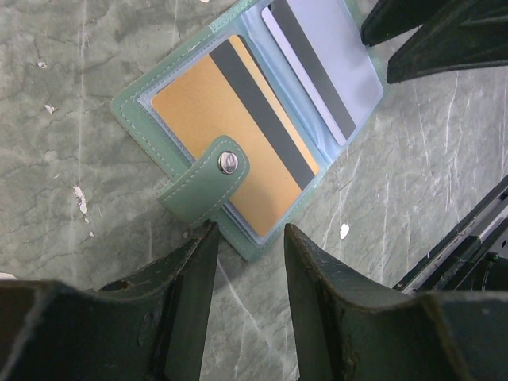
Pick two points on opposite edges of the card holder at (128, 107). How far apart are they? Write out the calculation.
Real span ≈ 10.1 cm
Opposite edges: (201, 30), (318, 180)
Apparent span = √((318 − 201)² + (180 − 30)²) = 190 px
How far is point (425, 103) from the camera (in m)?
0.256
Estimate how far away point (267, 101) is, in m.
0.155
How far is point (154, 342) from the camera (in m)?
0.060
